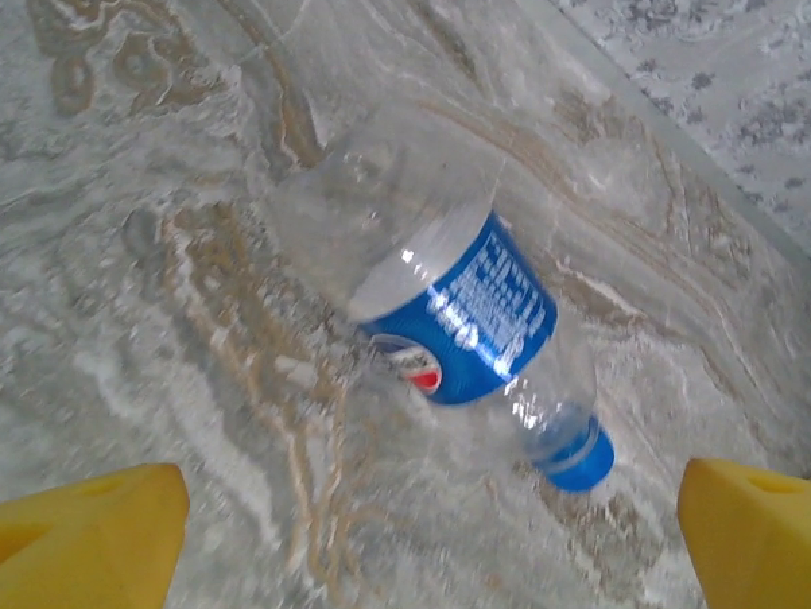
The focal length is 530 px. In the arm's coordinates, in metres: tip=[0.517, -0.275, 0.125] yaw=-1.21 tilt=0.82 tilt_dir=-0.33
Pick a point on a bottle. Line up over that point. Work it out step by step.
Bottle: pixel (391, 225)
Spot straight below the gripper: (261, 438)
Error right in the picture ≈ 0.019 m
Error up in the picture ≈ 0.062 m
Picture right, in the arm's axes = (cos(yaw), sin(yaw)) = (cos(-1.21), sin(-1.21)) = (0.353, -0.936)
Picture up, in the arm's axes = (-sin(yaw), cos(yaw)) = (0.936, 0.353)
Move = error right × picture right + error up × picture up = 0.019 × (0.353, -0.936) + 0.062 × (0.936, 0.353) = (0.065, 0.004) m
Goal = tip + move = (0.517, -0.275) + (0.065, 0.004) = (0.582, -0.271) m
Length of the move = √(0.065² + 0.004²) = 0.065 m
Lined up before the move (within 0.02 m)? 0.065 ≥ 0.02, so no
